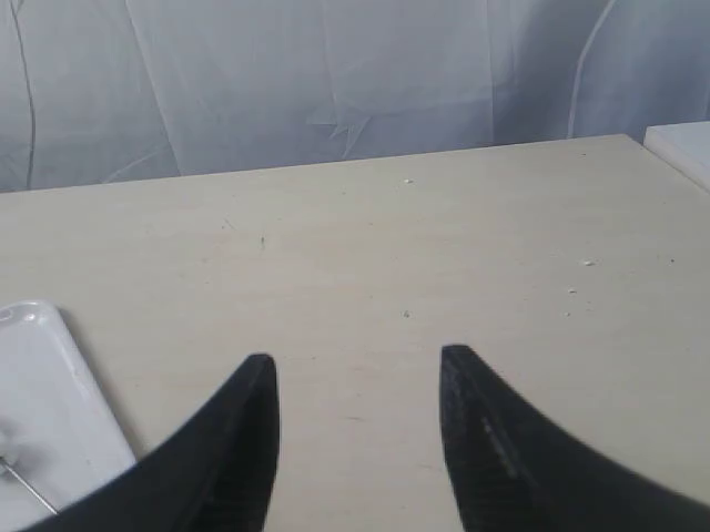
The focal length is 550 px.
Depth estimate for the tray at pixel (49, 388), please.
Answer: Approximately 0.366 m.
What's nearer the camera in this picture, the spot at (75, 346) or the spot at (528, 458)?
Answer: the spot at (528, 458)
which is deeper the spot at (301, 297) or the spot at (526, 174)
Answer: The spot at (526, 174), it's more distant.
So how much further back is the spot at (234, 326) than the spot at (627, 484), then?
Answer: That's about 0.343 m.
What is the distance between the camera and the spot at (630, 427)?
Answer: The camera is 0.307 m from the spot at (630, 427).
Length of the straight line joining the spot at (526, 174) and the tray at pixel (49, 388)?
Answer: It's about 0.471 m.
How distant is the spot at (627, 484) from the spot at (301, 297)?
Answer: Looks like 0.374 m.
How far is the spot at (234, 326) away from the spot at (528, 458)?
Answer: Around 0.355 m.
